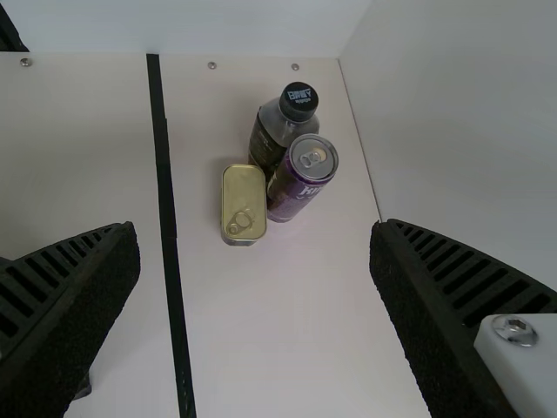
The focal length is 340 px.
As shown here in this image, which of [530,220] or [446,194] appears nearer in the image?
[530,220]

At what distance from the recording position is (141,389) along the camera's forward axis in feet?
1.254

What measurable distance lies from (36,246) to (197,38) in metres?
0.360

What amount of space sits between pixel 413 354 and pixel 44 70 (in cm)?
58.1

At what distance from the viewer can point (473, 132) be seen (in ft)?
1.180

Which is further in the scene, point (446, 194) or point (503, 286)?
point (446, 194)

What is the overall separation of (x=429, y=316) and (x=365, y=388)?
43.5 centimetres

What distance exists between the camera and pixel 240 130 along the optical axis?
0.517 meters

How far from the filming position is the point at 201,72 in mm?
533

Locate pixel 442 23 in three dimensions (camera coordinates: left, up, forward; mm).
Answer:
(-184, 208, 382)

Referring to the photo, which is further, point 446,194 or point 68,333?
point 446,194

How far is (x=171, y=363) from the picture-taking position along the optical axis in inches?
15.66

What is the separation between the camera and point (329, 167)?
0.357 m

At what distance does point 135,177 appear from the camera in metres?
0.457

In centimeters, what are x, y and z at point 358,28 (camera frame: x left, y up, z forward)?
(-12.6, 28.6, 54.0)

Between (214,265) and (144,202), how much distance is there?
0.124m

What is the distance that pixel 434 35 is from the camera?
0.395m

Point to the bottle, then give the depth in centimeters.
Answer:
(271, 131), 38.8 centimeters
